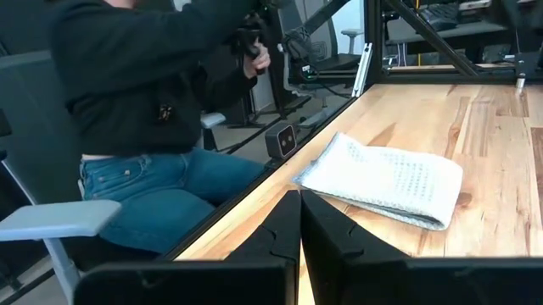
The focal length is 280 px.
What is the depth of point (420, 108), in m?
0.570
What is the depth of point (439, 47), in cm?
65.1
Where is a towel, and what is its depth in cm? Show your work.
Position in the image: (382, 179)
Endpoints: (318, 157), (456, 200)
Size in the image = sqrt((456 - 318)^2 + (200 - 157)^2) = 145 px
True size: about 16.8 cm
Depth = focal length * true size / size in the image = 280 * 16.8 / 145 = 32.4 cm
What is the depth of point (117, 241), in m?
0.506
